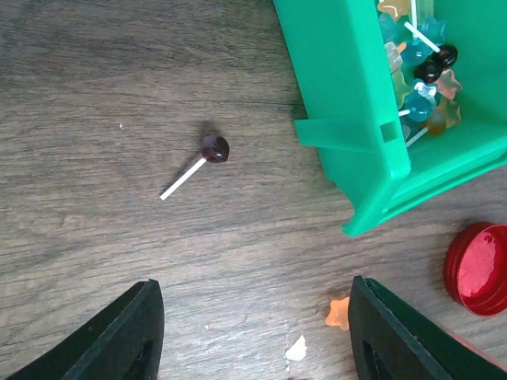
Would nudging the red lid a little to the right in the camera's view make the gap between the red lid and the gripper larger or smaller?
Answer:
larger
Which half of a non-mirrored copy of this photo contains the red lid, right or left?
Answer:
right
